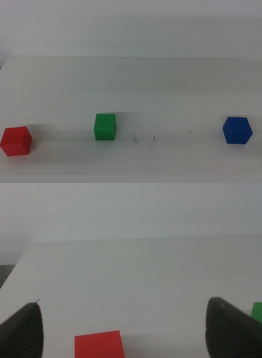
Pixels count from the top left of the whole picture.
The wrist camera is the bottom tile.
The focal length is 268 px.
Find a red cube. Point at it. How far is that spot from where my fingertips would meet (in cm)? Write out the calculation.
Where the fingertips would meet: pixel (126, 317), depth: about 11.9 cm
Red cube: pixel (98, 345), depth: about 27.8 cm
Forward = object depth - fingertip depth = 27.8 - 11.9 = 15.9 cm
Right of the fingertips: about -2.4 cm
Down from the fingertips: about 6.7 cm
Total distance = sqrt(forward^2 + right^2 + down^2) = sqrt(15.9^2 + (-2.4)^2 + 6.7^2) = 17.4 cm
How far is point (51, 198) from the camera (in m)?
0.594
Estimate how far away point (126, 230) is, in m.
0.639
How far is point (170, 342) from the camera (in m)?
0.346
